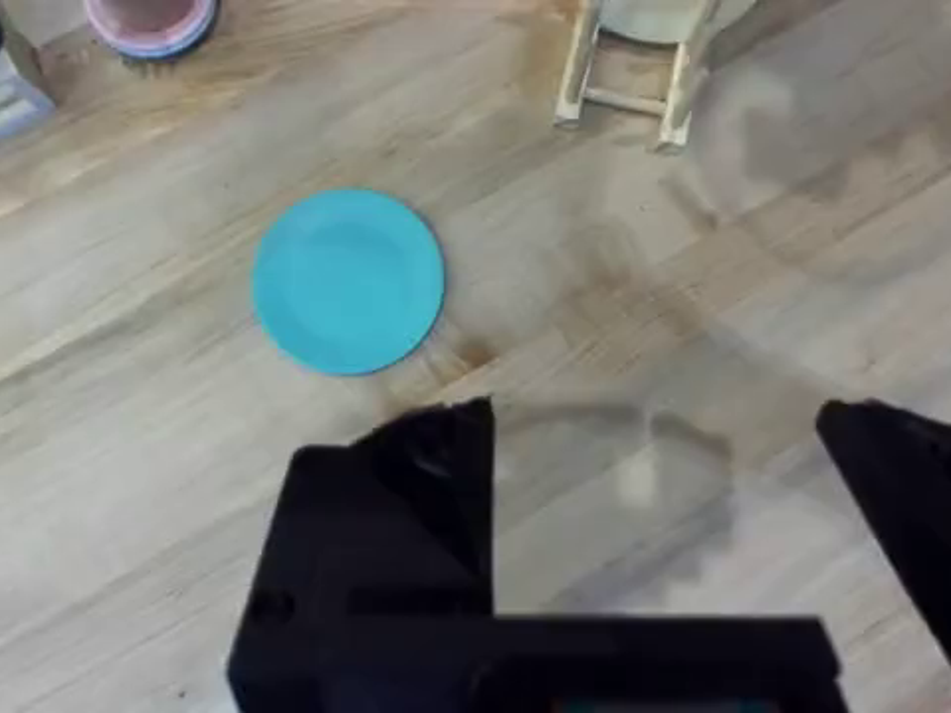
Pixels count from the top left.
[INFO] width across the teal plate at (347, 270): 11.5 centimetres
